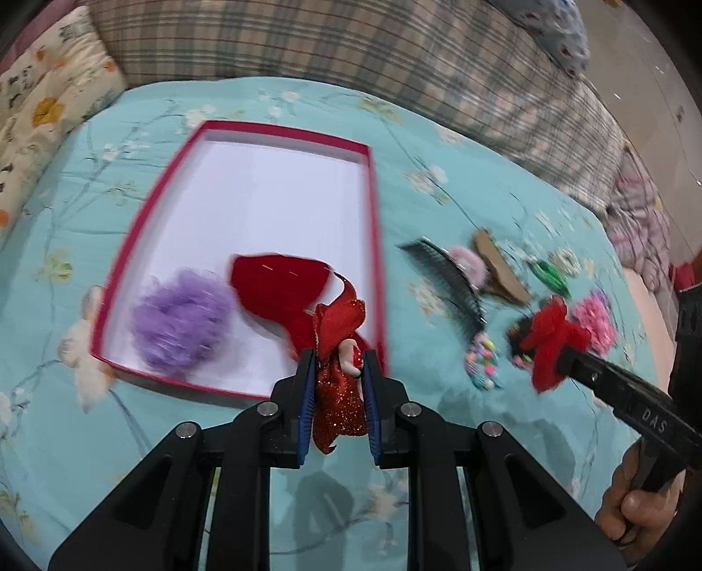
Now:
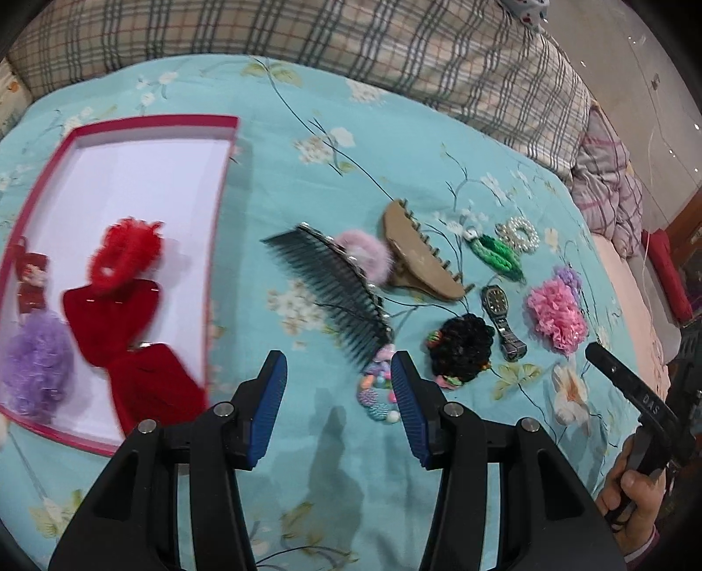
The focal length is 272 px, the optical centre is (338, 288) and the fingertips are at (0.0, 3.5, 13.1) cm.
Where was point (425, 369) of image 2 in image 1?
[506, 351]
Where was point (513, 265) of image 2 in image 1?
[562, 285]
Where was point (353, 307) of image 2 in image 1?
[460, 303]
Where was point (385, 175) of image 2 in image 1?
[471, 208]
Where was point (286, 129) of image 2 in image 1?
[397, 161]
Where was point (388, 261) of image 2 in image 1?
[485, 271]
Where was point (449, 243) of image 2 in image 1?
[517, 264]
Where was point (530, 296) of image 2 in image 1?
[574, 308]
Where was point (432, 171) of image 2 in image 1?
[502, 208]
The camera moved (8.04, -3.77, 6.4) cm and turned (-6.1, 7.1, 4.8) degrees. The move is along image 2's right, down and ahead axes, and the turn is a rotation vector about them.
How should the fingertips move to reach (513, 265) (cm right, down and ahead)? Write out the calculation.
In image 1: (562, 285)
Lens distortion: too large to triangulate
Estimated depth ~ 25.1 cm
Right of the camera ~ 19.1 cm
Down from the camera ~ -2.5 cm
From the fingertips = (right, down, depth) - fingertips = (19.1, -2.5, 25.1) - (0.0, 3.5, 13.1) = (19.1, -6.0, 12.0) cm
Between the fingers? no
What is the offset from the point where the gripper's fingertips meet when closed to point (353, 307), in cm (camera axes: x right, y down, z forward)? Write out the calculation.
In image 1: (460, 303)
Lens distortion: too large to triangulate
Estimated depth ~ 20.2 cm
Right of the camera = (x - centre x) * depth / focal length = (353 - 338) * 20.2 / 272 = 1.1 cm
Down from the camera = (y - centre y) * depth / focal length = (307 - 288) * 20.2 / 272 = 1.4 cm
From the fingertips = (right, down, depth) - fingertips = (1.1, 1.4, 20.2) - (0.0, 3.5, 13.1) = (1.1, -2.1, 7.1) cm
Between the fingers? no
